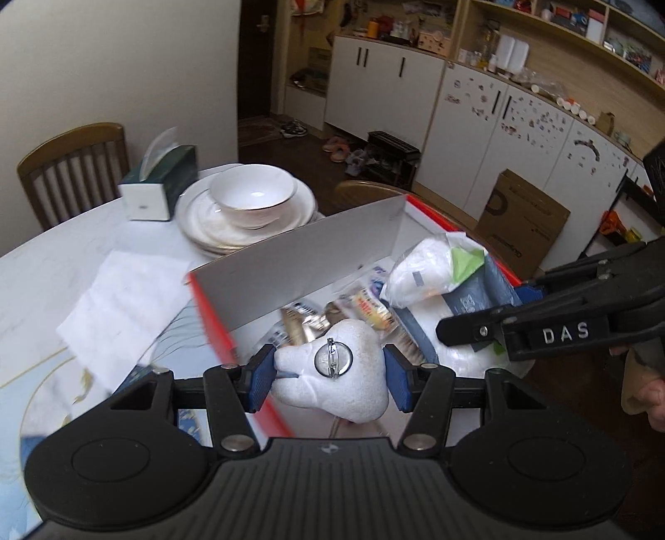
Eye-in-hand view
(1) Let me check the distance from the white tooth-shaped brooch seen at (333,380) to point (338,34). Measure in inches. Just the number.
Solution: 103.5
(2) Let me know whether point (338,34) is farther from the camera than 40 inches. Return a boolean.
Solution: true
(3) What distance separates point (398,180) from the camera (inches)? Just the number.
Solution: 81.7
